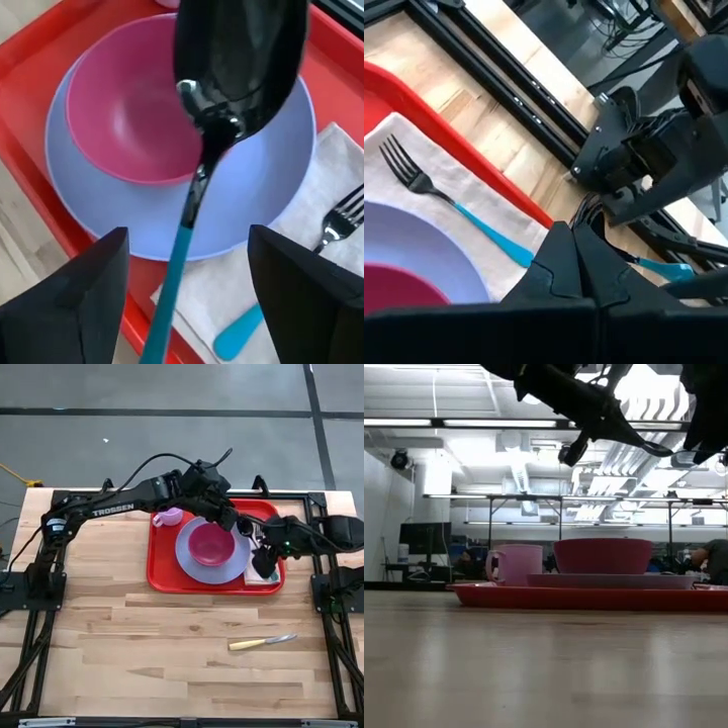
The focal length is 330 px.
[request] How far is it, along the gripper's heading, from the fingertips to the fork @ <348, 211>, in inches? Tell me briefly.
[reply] Around 6.8 inches to go.
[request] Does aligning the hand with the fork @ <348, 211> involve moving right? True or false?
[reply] true
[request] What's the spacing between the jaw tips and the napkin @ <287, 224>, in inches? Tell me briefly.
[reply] Looks like 8.8 inches.
